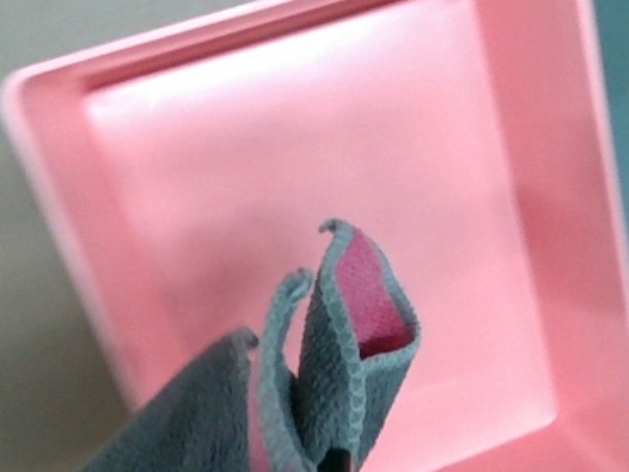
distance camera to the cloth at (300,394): 15.8 cm
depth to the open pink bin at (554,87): 32.5 cm
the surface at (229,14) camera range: 26.2 cm
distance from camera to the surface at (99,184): 33.5 cm
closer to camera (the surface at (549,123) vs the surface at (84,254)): the surface at (84,254)
